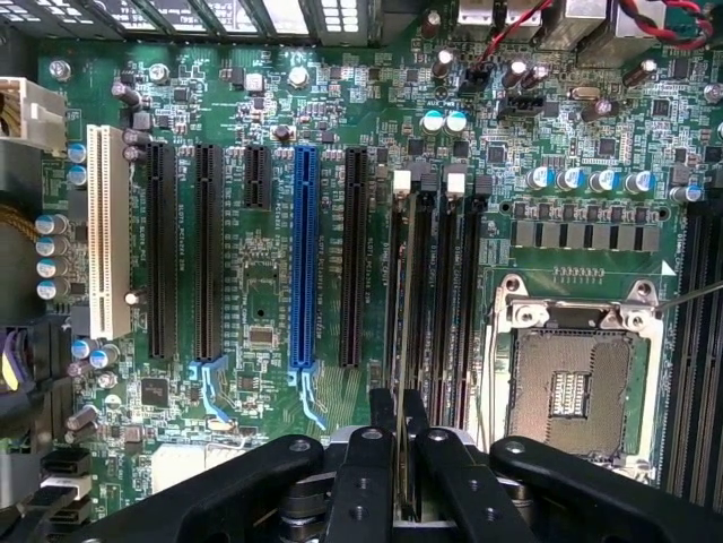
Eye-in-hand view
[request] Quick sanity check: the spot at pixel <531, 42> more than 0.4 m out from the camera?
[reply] no
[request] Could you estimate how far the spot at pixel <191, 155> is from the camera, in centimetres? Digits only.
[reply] 18.8
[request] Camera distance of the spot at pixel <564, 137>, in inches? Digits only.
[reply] 7.3
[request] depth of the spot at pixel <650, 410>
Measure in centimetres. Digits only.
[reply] 19.3
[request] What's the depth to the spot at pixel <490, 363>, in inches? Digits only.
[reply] 6.9
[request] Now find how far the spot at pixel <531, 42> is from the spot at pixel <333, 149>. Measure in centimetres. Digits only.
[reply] 9.2
